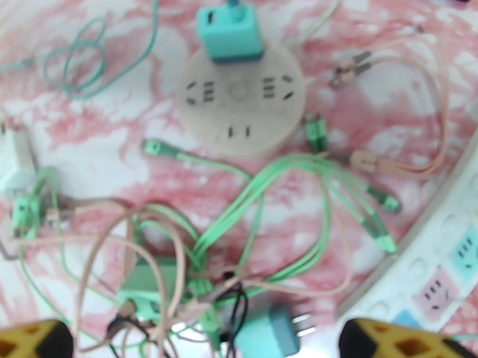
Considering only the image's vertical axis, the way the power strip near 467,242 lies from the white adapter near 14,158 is down.
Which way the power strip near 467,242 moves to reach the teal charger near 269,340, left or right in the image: left.
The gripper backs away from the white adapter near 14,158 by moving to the right.
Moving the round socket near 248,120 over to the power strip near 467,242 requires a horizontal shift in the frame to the right.
